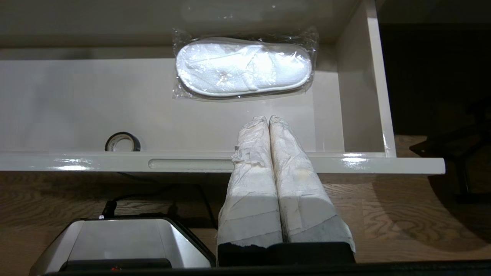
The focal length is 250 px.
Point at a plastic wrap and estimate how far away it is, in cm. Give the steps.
Location: (232, 66)
Endpoints: (176, 65), (315, 62)
Size in pixels = √((315 − 176)² + (65 − 62)²) = 139 px
Real size ≈ 28.4 cm
Distance = focal length × real size / size in pixels = 250 × 28.4 / 139 = 51.1 cm
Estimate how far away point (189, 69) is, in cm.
50.3
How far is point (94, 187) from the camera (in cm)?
88.7
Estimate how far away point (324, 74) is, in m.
0.533
